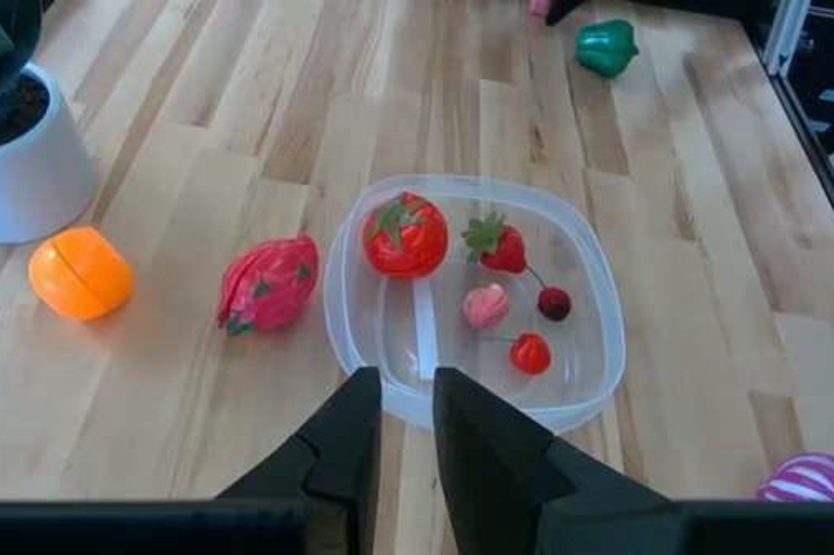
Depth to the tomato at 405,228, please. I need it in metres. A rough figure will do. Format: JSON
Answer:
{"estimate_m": 0.30}
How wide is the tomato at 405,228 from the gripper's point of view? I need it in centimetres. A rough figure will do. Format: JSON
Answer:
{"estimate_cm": 5}
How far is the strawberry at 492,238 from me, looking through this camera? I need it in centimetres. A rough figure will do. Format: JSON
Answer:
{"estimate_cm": 35}
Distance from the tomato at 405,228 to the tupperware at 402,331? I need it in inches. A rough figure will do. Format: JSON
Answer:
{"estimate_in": 3}
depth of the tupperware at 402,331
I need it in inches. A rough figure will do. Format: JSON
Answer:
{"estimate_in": 14}
